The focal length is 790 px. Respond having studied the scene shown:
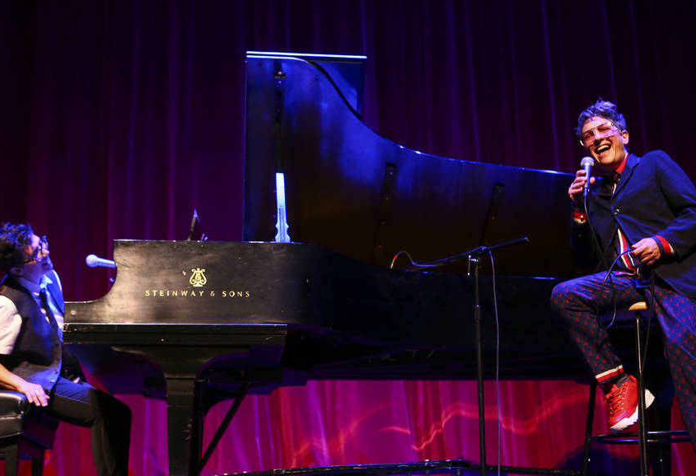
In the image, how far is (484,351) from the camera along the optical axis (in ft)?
10.5

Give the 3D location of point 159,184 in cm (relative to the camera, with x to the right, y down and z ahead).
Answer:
(-123, -35, 511)

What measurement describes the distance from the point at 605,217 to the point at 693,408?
0.89 m

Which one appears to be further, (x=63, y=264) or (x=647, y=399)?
(x=63, y=264)

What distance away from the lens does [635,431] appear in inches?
150

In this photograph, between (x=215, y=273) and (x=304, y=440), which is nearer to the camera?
(x=215, y=273)

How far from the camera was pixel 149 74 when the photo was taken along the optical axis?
17.2 ft

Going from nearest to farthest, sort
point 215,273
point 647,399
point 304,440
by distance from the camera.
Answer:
point 215,273, point 647,399, point 304,440

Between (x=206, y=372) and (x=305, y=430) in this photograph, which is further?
(x=305, y=430)

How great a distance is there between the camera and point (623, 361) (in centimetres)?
349

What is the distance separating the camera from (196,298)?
8.46ft

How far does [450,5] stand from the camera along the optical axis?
548cm

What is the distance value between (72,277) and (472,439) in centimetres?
271

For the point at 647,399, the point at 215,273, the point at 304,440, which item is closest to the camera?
the point at 215,273

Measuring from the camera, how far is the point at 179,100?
5242mm

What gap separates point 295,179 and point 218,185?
6.29ft

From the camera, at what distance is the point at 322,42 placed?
17.5 feet

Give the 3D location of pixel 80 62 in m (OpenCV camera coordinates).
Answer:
(-1.79, -1.17, 5.27)

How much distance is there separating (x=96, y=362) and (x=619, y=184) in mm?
2177

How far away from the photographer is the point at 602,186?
131 inches

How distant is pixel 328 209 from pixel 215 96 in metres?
2.10

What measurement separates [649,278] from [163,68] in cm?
354

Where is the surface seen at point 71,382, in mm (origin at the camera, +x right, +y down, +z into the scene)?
(-1321, 690, 3726)
